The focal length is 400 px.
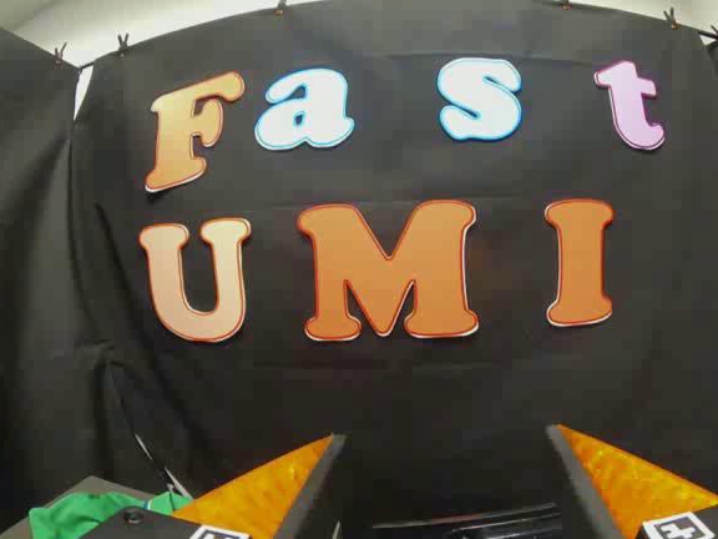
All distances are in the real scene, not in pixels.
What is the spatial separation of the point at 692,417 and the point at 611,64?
119.2 cm

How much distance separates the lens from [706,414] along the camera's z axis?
730 mm

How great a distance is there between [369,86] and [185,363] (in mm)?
924

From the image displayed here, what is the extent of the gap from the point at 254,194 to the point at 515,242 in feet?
2.02

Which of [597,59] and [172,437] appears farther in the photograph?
[172,437]

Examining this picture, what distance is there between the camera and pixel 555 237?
84.1 cm

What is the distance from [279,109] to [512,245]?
68.0 centimetres

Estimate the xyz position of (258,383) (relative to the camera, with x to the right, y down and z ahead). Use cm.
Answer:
(-25.9, 31.7, 93.8)

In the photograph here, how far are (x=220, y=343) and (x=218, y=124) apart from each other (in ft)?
2.04

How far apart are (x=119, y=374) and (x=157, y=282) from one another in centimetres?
35.0

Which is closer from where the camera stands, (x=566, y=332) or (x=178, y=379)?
(x=566, y=332)

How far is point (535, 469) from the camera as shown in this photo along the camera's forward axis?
838 millimetres

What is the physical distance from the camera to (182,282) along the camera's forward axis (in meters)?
0.94

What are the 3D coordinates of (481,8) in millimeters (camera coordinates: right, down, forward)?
(297, -859, 868)

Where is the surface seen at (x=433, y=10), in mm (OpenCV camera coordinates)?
(158, -829, 882)

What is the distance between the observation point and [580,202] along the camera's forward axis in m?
0.83

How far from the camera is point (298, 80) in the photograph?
2.993ft

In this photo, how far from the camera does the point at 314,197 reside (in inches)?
35.40

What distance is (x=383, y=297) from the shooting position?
2.906 feet

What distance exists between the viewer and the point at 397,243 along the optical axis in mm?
880
